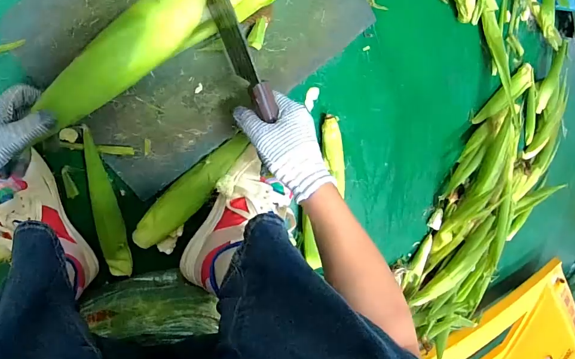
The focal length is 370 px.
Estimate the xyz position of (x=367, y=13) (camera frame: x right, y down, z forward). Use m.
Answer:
(0.134, -0.244, 0.516)

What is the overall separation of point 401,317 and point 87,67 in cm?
40.0

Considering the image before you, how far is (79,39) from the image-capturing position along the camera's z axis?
35.2 centimetres

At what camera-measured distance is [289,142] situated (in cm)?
38.9

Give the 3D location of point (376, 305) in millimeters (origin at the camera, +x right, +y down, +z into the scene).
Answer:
(92, 122, 341)

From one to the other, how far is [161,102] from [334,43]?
0.262 metres

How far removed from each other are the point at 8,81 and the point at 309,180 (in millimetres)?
373

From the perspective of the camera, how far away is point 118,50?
31.7 centimetres

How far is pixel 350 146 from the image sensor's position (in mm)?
614

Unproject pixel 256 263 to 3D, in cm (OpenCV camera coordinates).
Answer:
(-2.8, 8.0, 34.8)

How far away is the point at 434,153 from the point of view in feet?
2.342

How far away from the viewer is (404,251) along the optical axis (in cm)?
80.5

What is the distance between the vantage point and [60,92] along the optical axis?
0.301 metres

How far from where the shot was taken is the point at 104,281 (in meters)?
0.513

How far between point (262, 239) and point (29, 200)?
0.281 metres

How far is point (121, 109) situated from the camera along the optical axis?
41.0 cm

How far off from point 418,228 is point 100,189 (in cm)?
65.2

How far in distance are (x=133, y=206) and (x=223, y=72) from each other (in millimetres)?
222
